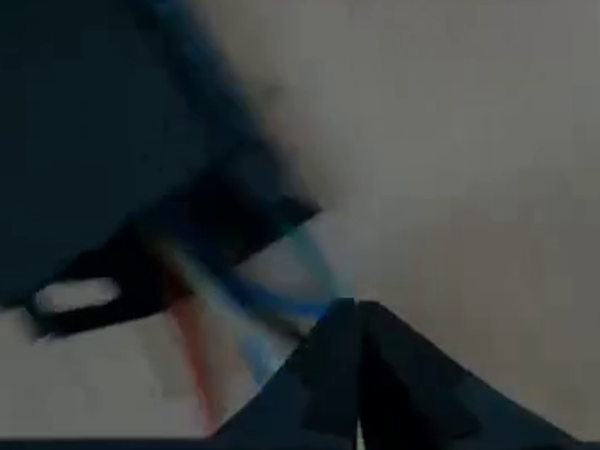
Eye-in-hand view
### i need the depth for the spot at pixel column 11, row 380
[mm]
146 millimeters

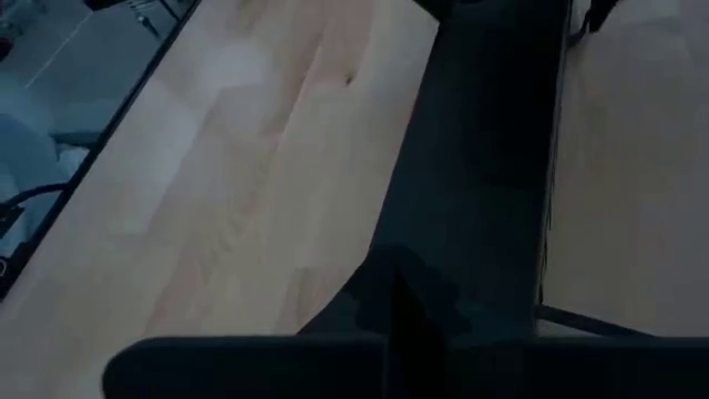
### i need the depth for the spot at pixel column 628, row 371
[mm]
36 millimeters

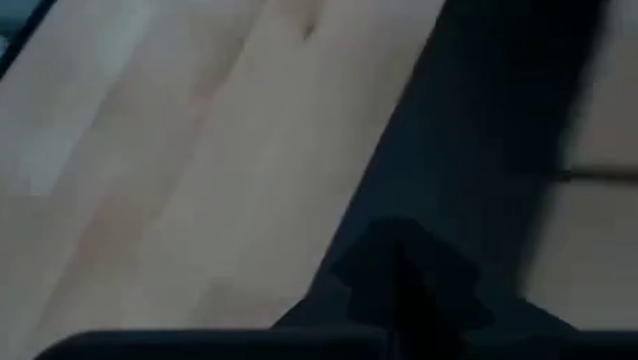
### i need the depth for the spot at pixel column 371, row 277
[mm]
74 millimeters

